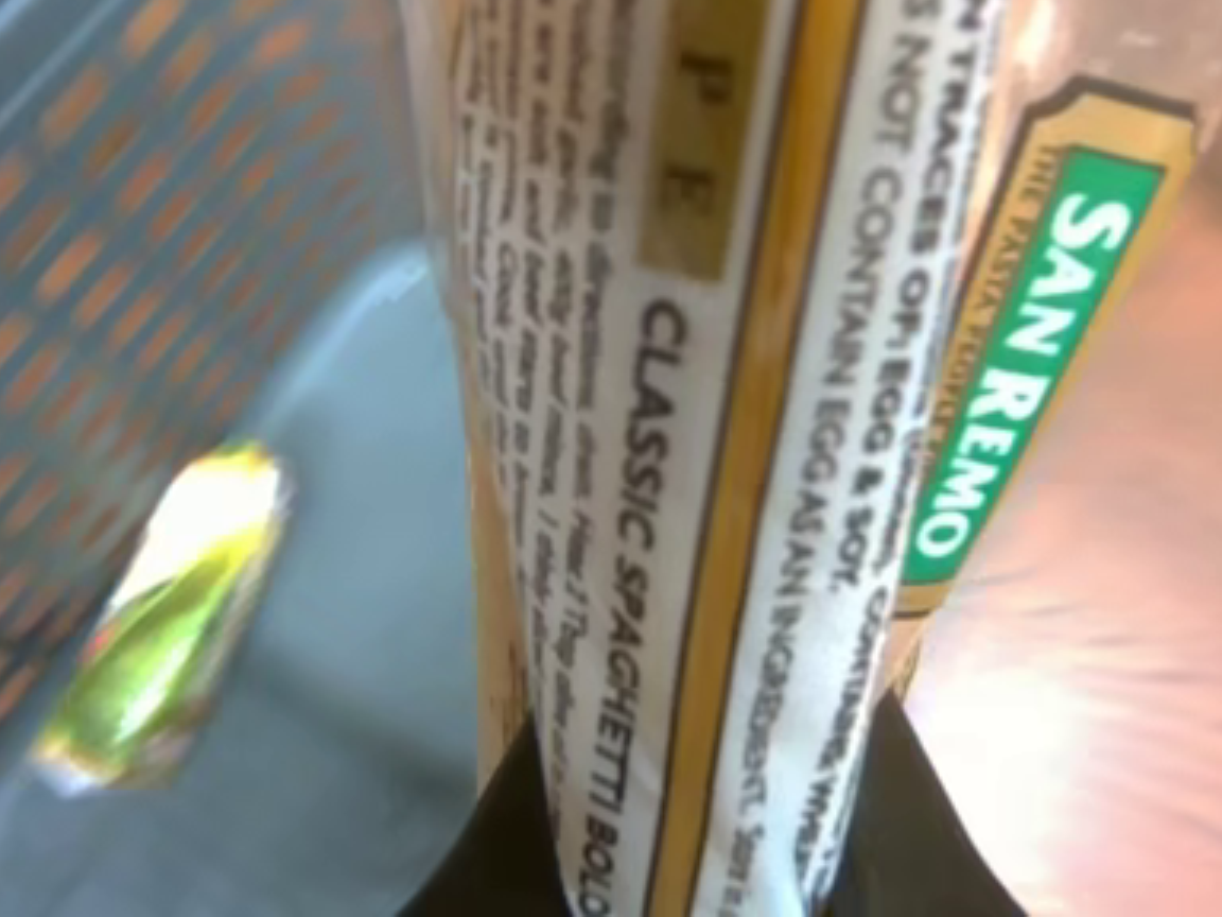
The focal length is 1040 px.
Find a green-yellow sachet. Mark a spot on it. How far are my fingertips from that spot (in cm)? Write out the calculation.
Where the fingertips would meet: pixel (674, 713), depth ~ 9.5 cm
Green-yellow sachet: pixel (157, 619), depth ~ 40.8 cm
Ahead = object depth - fingertip depth = 40.8 - 9.5 = 31.3 cm
Right of the fingertips ~ -20.8 cm
Down from the fingertips ~ 7.4 cm
Straight-line distance = sqrt(ahead**2 + right**2 + down**2) = sqrt(31.3**2 + (-20.8)**2 + 7.4**2) = 38.3 cm
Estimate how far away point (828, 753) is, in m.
0.067
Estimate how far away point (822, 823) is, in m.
0.064
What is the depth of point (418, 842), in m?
0.431
